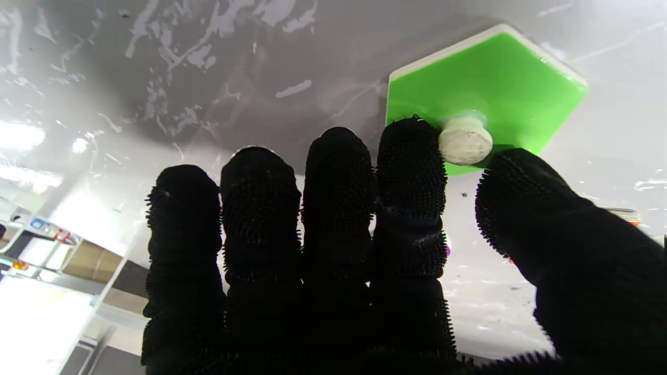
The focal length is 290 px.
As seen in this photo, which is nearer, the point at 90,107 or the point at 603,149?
the point at 603,149

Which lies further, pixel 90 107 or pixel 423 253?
pixel 90 107

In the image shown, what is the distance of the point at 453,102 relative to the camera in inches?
2.89

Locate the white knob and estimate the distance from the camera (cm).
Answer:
[465, 140], 7.4 cm

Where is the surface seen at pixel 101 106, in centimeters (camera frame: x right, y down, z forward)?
(-9.3, -3.4, 11.5)

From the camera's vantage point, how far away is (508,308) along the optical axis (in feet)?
0.736

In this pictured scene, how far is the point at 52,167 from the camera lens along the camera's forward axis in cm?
18.2

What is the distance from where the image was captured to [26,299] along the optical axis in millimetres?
3610

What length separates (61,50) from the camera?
0.306 ft

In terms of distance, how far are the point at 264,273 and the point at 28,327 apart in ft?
17.195

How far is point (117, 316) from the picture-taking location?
0.578 m

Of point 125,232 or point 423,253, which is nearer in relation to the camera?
point 423,253

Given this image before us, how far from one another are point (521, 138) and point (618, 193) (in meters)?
0.048

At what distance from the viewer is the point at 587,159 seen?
0.084 m

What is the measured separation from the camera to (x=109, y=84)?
0.336ft

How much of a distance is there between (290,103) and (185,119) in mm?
47

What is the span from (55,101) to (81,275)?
494.4 centimetres

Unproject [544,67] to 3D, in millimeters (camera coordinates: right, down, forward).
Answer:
(47, -27, 62)
